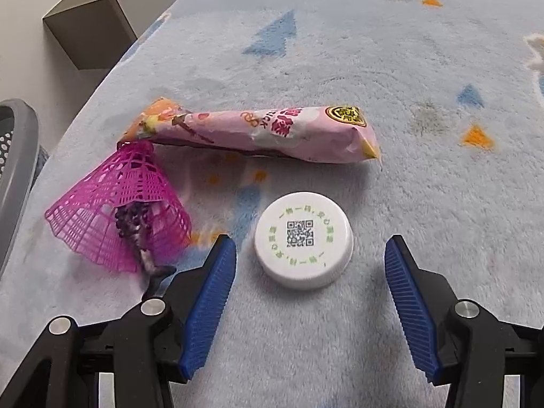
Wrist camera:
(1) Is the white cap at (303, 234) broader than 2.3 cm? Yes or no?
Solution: Yes
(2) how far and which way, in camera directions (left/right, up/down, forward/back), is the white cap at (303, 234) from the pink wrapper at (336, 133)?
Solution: Left by 1.3 cm, down by 4.0 cm and back by 0.4 cm
